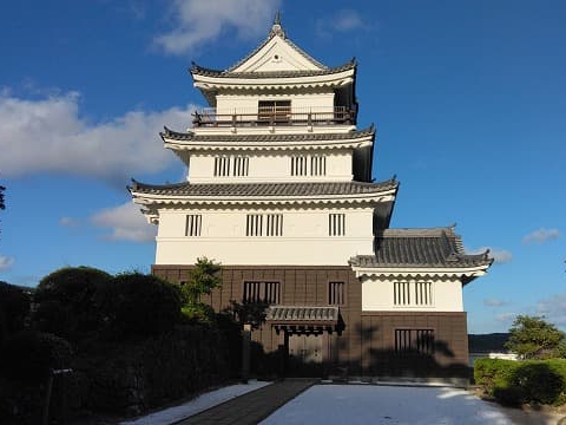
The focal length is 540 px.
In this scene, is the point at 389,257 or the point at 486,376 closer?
the point at 486,376

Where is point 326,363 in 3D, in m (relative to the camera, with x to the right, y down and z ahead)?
(1.96, 6.83, 24.51)

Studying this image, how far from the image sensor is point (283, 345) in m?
24.4

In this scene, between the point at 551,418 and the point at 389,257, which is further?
the point at 389,257

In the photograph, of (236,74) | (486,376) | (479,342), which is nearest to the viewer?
(486,376)

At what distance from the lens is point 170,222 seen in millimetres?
26461

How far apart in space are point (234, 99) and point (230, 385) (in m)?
15.7

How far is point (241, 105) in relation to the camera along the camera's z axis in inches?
1170

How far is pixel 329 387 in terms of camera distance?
20402mm

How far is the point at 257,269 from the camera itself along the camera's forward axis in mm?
25421

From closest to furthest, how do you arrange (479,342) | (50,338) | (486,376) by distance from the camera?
(50,338), (486,376), (479,342)

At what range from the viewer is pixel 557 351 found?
27390 millimetres

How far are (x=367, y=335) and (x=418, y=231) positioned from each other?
626cm

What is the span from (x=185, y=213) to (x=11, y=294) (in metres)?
12.5

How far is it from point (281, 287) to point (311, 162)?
22.4 feet

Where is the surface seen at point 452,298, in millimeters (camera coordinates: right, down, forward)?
(7646, 3864, 24057)

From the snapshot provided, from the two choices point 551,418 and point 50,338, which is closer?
point 50,338

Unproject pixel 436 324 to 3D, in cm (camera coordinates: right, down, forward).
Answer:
(689, 499, 2388)

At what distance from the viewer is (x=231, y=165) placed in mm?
28290

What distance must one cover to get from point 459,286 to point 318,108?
1196cm

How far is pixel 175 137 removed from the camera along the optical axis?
28.0 meters

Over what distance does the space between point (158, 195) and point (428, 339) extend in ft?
46.6

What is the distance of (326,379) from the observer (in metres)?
24.3
